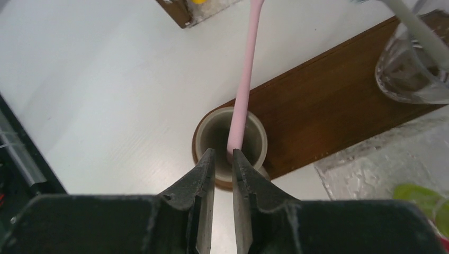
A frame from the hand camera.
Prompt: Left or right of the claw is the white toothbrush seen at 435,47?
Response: Right

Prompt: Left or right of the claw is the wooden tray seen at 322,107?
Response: Right

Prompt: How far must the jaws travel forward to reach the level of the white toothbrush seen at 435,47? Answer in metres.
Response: 0.057 metres

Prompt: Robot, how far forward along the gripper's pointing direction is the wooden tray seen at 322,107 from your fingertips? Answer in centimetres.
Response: 8.6 centimetres

